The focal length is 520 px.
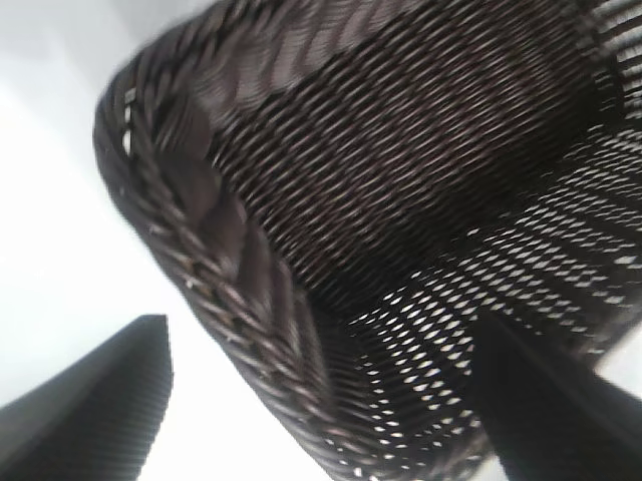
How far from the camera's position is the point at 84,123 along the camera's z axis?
251mm

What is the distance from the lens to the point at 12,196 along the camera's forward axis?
0.797 feet

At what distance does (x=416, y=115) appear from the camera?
0.933 feet

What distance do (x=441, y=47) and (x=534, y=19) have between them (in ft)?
0.198

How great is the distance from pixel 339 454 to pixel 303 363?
33 mm

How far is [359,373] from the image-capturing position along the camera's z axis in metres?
0.235

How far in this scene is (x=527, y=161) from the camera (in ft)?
1.001

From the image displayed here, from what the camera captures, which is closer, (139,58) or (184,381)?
(139,58)

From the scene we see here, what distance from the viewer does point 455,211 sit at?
297 millimetres

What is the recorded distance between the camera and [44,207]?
24.7cm

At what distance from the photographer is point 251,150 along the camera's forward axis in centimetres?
26.2

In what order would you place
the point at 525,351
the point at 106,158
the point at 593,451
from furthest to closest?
1. the point at 106,158
2. the point at 525,351
3. the point at 593,451

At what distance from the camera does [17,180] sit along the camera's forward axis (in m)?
0.243

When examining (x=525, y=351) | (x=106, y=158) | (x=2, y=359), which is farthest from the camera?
(x=2, y=359)

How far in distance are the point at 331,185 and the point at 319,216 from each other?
0.018m

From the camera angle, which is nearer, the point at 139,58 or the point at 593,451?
the point at 593,451

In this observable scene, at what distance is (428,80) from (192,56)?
0.164 m

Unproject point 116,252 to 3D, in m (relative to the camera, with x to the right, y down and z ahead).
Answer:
(-0.104, 0.012, 0.258)

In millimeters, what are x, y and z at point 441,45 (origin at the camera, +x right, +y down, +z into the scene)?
(62, -99, 283)

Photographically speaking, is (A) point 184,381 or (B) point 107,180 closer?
(B) point 107,180

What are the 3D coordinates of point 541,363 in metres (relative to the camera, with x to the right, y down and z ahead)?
(0.040, 0.025, 0.098)

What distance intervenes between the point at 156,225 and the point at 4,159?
0.140 metres

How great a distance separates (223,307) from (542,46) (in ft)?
0.811
